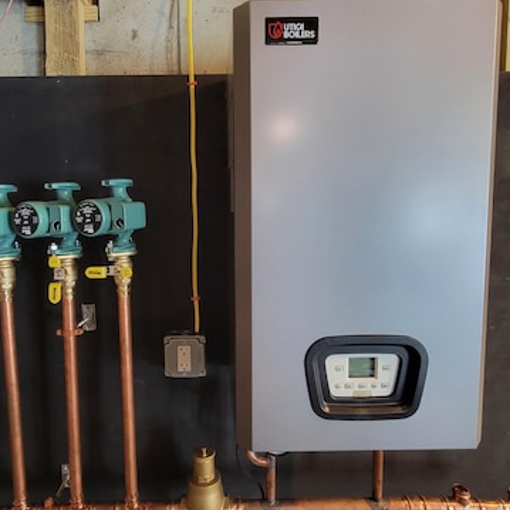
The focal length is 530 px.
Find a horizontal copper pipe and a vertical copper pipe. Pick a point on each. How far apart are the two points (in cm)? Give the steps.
Horizontal copper pipe: at (246, 509), depth: about 115.1 cm
Vertical copper pipe: at (13, 387), depth: about 111.8 cm
Offset in the image plane: about 56.0 cm
Depth offset = 115.1 - 111.8 = 3.3 cm
Straight-line distance = sqrt(offset in the image plane^2 + depth offset^2) = sqrt(56.0^2 + 3.3^2) = 56.1 cm
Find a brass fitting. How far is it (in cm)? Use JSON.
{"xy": [205, 495], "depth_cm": 108.6}
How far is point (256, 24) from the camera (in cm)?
88.6
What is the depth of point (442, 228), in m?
0.915
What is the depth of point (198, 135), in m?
1.144
